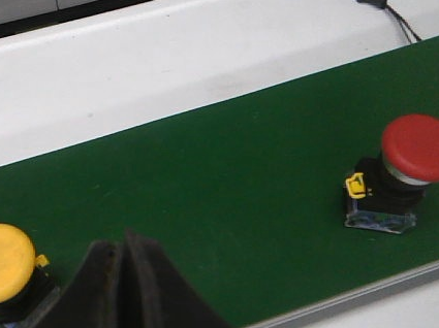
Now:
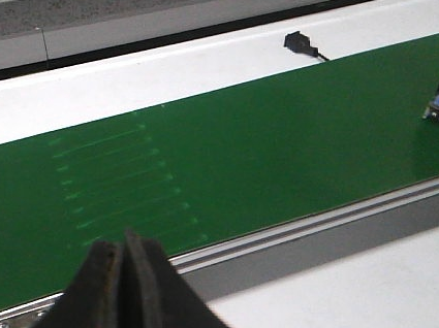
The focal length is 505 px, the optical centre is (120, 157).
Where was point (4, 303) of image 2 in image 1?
out of view
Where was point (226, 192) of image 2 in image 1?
[285, 241]
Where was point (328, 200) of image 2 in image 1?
[409, 257]
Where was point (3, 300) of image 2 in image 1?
out of view
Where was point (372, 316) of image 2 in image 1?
out of view
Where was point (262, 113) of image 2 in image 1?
[329, 123]
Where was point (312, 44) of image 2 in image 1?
out of view
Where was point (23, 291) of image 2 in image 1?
out of view
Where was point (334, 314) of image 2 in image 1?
out of view
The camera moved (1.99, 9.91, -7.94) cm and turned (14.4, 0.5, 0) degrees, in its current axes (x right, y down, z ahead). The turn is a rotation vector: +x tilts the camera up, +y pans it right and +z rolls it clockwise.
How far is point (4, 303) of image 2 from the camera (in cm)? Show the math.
Match in image 1: out of view, so can't triangulate
Depth by eye ≈ 31.0 cm
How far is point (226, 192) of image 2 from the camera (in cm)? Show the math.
Match in image 1: (285, 241)
Lens distortion: small
With the camera's turn undone = (285, 241) rotated by (-14.4, -0.5, 0) degrees = (293, 380)
Disparity in y = 380 − 192 = 188 px
Pixels from centre = 380 − 157 = 223 px
Depth = (focal length × move down − pixels from centre × move ahead) ÷ disparity = (505 × 9.91 − 223 × (-7.94)) ÷ 188 = (5004.55 − (-1770.62)) ÷ 188 = 6775.17 ÷ 188 = 36.0 cm
